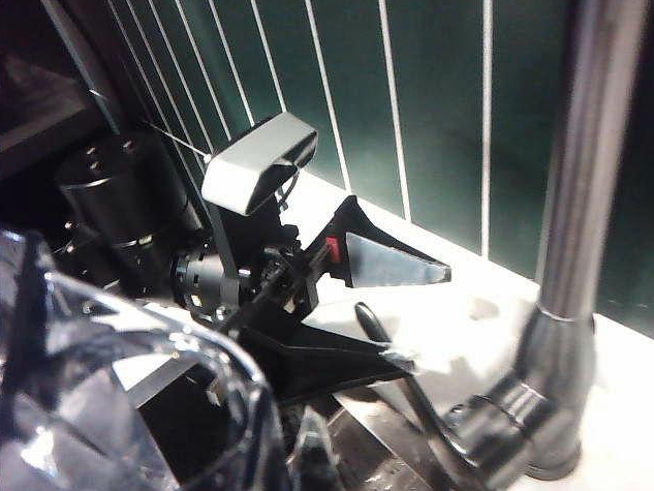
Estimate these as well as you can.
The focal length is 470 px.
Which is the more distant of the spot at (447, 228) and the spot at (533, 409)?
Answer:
the spot at (447, 228)
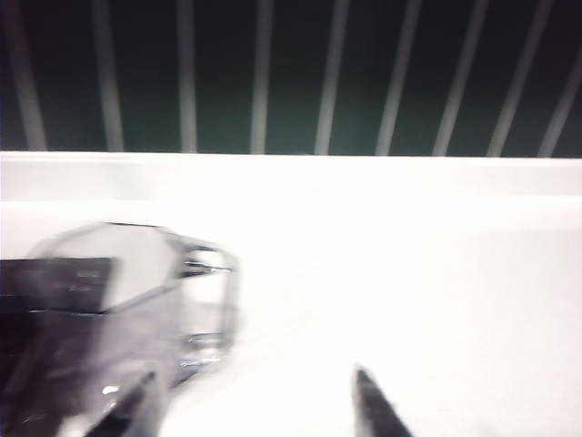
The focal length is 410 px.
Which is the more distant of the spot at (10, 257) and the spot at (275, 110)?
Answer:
the spot at (275, 110)
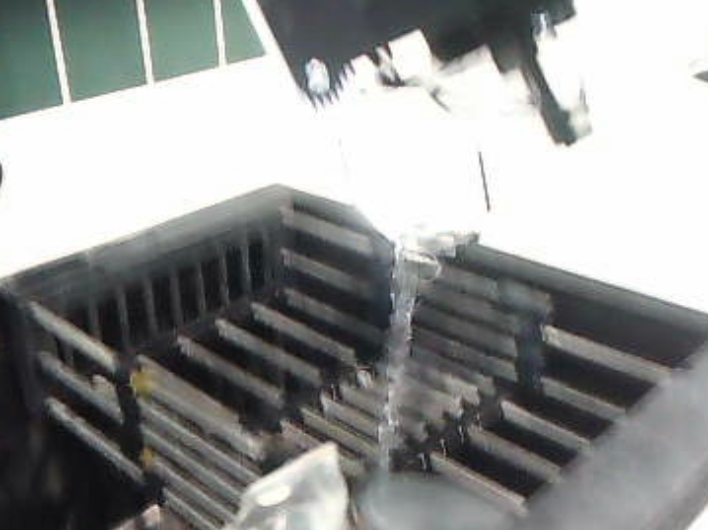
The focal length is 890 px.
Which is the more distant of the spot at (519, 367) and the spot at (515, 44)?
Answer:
the spot at (519, 367)
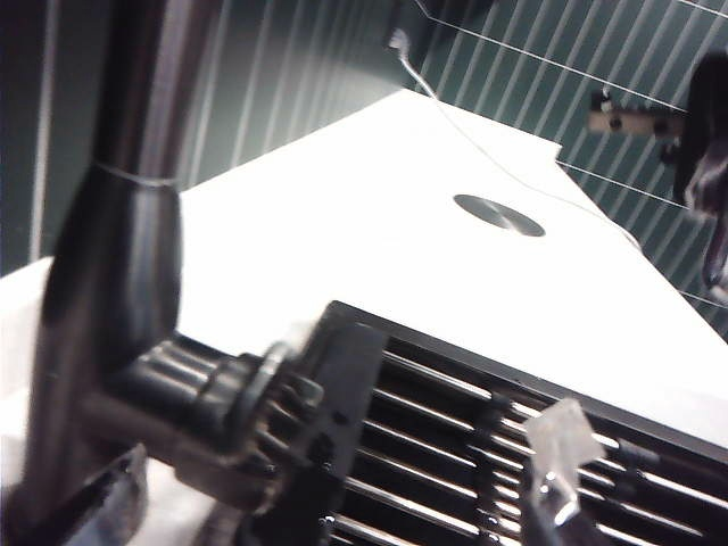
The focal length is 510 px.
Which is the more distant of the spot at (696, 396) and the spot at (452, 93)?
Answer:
the spot at (452, 93)
